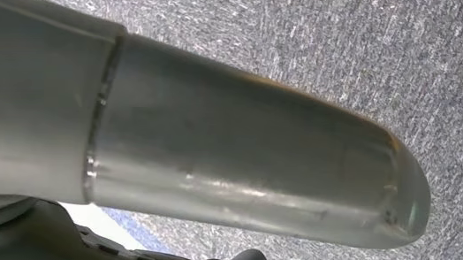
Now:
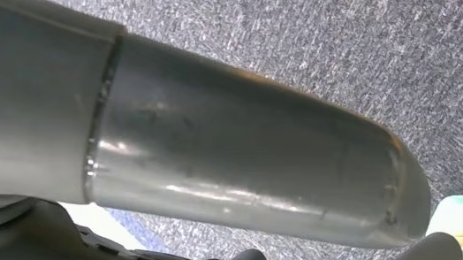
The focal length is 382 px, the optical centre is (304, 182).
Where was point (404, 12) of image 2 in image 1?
[443, 30]
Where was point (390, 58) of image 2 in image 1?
[434, 78]
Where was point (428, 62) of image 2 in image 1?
out of view
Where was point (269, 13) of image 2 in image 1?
[305, 51]
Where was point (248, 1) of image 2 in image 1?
[283, 42]
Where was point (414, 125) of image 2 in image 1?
out of view
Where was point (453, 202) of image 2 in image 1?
out of view
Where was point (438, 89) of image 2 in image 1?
out of view
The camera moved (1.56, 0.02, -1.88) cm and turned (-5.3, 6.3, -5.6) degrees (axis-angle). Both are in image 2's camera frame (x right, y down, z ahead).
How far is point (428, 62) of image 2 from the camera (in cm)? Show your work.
In image 1: out of view, so can't triangulate
Depth ≈ 60.1 cm
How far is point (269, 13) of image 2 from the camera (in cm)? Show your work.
In image 1: (305, 51)
Lens distortion: small
Without the rotation = (305, 51) rotated by (5.3, -6.3, 5.6) degrees = (277, 8)
Shift in x = 277 - 269 = 8 px, too small to triangulate
Depth ≈ 69.6 cm
